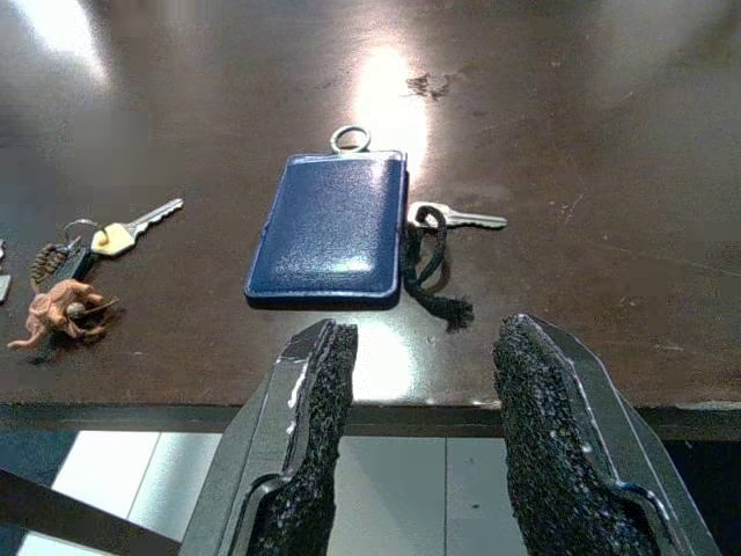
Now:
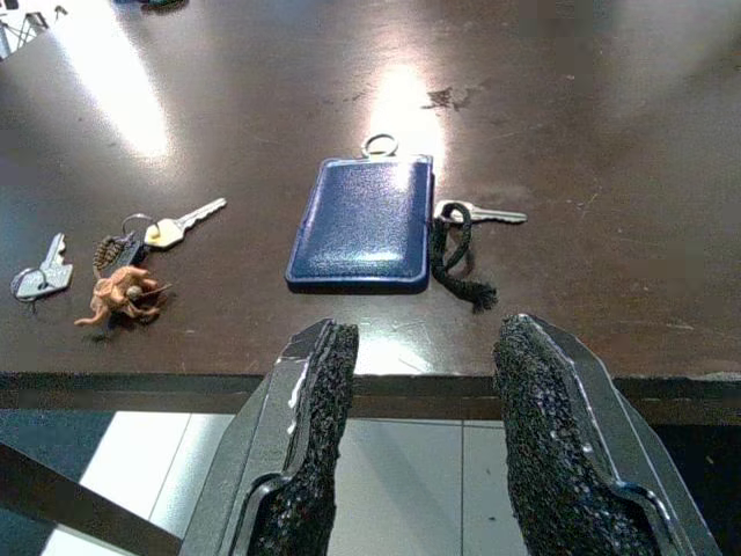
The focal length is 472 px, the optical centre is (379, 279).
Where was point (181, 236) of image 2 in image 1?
[132, 243]
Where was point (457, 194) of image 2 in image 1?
[433, 195]
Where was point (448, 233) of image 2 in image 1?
[422, 240]
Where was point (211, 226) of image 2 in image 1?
[164, 232]
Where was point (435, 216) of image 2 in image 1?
[409, 220]
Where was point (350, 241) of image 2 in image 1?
[315, 250]
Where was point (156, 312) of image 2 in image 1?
[101, 331]
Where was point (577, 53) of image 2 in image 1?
[562, 37]
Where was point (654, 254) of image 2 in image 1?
[642, 264]
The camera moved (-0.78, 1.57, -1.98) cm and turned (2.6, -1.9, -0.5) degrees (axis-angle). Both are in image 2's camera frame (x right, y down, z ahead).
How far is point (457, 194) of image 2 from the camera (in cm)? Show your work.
Match in image 1: (433, 195)
Lens distortion: small
Corrected for the turn = (433, 195) rotated by (-2.6, 1.9, 0.5) degrees = (449, 217)
Parallax in y = 217 - 194 = 23 px
Pixels from centre = 217 - 279 = -62 px
Depth = (focal length × move down - pixels from centre × move ahead) / parallax = (472 × 1.57 - (-62) × (-1.98)) / 23 = (741.04 - 122.76) / 23 = 618.28 / 23 = 26.9 cm
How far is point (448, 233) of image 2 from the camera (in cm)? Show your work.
Match in image 1: (422, 240)
Lens distortion: small
Corrected for the turn = (422, 240) rotated by (-2.6, 1.9, 0.5) degrees = (438, 262)
Parallax in y = 262 - 233 = 29 px
Pixels from centre = 262 - 279 = -17 px
Depth = (focal length × move down - pixels from centre × move ahead) / parallax = (472 × 1.57 - (-17) × (-1.98)) / 29 = (741.04 - 33.66) / 29 = 707.38 / 29 = 24.4 cm
